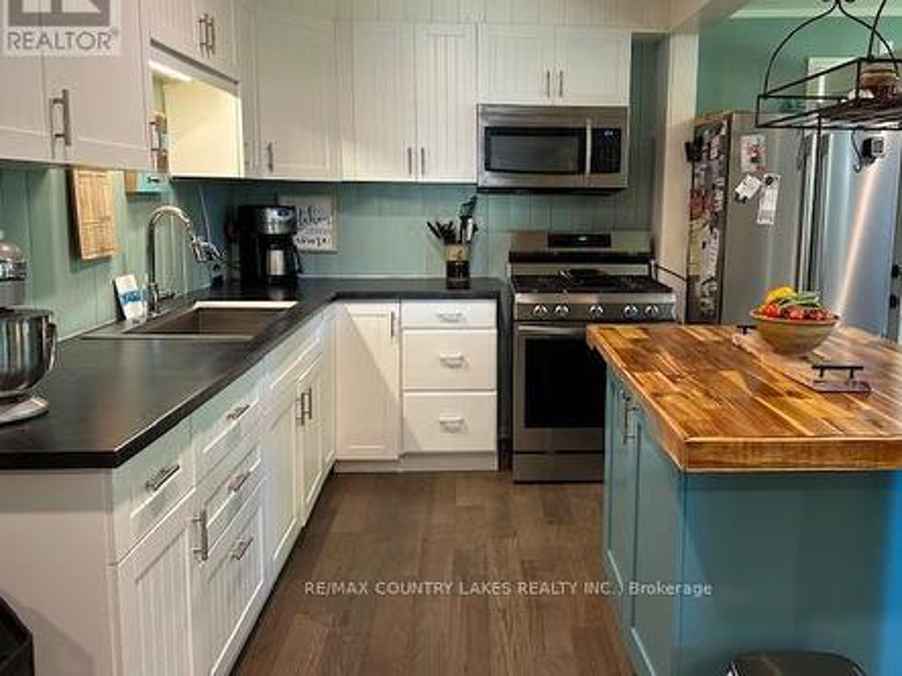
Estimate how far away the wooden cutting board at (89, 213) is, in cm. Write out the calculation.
Opposite edges: (89, 168), (95, 260)
Actual span ≈ 30.0 cm
Span in the image = √((95 − 89)² + (260 − 168)²) = 92 px
Focal length ≈ 700 px
Distance from the camera = focal length × actual span / span in the image = 700 × 30.0 / 92 = 228.3 cm
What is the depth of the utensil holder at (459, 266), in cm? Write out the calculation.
Opposite edges: (457, 243), (458, 289)
Actual span ≈ 25.1 cm
Span in the image = √((458 − 457)² + (289 − 243)²) = 46 px
Distance from the camera = focal length × actual span / span in the image = 700 × 25.1 / 46 = 382.0 cm
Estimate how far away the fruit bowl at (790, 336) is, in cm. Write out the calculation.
Opposite edges: (752, 316), (837, 322)
Actual span ≈ 24.0 cm
Span in the image = √((837 − 752)² + (322 − 316)²) = 85 px
Distance from the camera = focal length × actual span / span in the image = 700 × 24.0 / 85 = 197.6 cm
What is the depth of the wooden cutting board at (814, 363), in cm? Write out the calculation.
Opposite edges: (734, 345), (872, 388)
Actual span ≈ 38.6 cm
Span in the image = √((872 − 734)² + (388 − 345)²) = 145 px
Distance from the camera = focal length × actual span / span in the image = 700 × 38.6 / 145 = 186.3 cm
